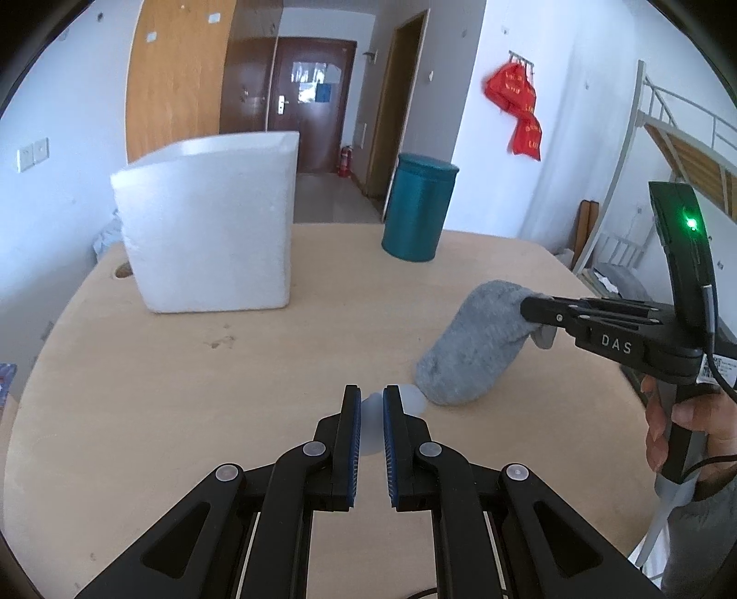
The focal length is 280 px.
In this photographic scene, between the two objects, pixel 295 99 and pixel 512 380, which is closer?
pixel 512 380

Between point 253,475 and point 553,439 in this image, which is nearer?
point 253,475

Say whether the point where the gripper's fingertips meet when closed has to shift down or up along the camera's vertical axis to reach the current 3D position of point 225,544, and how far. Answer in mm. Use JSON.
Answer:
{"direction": "down", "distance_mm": 17}

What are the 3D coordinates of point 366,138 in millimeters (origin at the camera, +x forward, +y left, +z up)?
(2723, 41, 2056)

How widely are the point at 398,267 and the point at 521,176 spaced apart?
5.598 ft

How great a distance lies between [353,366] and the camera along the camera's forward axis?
24.3 centimetres

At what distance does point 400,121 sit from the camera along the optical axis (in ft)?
7.66

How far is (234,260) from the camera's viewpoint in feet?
0.76

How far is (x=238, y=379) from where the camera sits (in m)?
0.21

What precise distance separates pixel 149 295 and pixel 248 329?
11.9 centimetres

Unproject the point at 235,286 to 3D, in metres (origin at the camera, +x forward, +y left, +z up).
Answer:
(0.250, 0.129, 0.033)

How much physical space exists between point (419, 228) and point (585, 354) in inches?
11.57

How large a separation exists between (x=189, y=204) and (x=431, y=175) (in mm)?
277

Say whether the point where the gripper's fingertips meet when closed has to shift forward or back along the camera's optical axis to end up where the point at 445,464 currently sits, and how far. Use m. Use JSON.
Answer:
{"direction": "back", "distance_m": 0.060}

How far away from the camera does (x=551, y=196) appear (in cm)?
164.3

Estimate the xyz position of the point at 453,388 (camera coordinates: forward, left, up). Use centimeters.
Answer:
(21.4, -6.7, -5.3)

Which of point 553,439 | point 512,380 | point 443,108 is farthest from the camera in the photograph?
point 443,108

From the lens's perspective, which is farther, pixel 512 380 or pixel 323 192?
pixel 323 192

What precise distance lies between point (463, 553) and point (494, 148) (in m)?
1.83

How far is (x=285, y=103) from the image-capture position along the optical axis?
107.56 inches

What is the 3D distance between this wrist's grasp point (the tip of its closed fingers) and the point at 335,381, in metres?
0.10

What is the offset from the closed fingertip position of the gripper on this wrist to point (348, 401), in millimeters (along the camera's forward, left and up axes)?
(-25, 8, 4)

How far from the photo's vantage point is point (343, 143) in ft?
10.93

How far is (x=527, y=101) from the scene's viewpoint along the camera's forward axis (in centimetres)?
101.8

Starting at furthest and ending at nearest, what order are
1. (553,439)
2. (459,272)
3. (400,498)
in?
1. (459,272)
2. (553,439)
3. (400,498)

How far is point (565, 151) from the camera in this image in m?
1.39

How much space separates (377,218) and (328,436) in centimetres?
257.8
